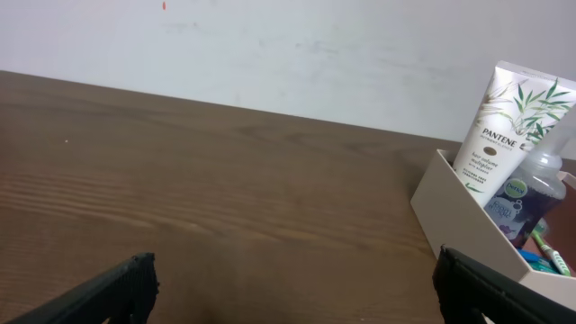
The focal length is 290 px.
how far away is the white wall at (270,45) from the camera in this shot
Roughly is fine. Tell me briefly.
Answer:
Measured from the camera, the white wall at (270,45) is 0.54 meters away.
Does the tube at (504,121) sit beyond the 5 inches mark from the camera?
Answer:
Yes.
